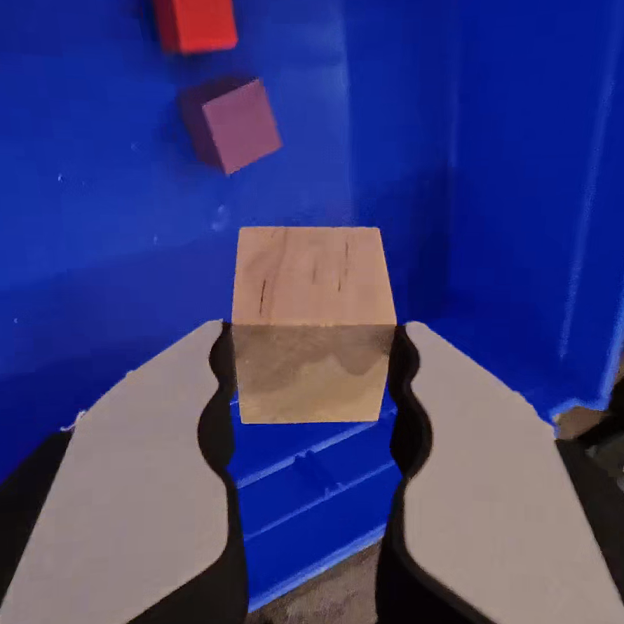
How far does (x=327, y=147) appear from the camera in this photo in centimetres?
26.3

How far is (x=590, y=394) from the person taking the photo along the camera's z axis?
27.3 cm

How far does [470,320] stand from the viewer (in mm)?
327

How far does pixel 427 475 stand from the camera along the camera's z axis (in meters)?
0.082

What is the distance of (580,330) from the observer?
0.884ft

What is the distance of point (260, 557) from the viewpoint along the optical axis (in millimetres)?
207

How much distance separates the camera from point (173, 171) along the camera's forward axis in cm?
23.1

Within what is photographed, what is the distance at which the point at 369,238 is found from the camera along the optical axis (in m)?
0.156
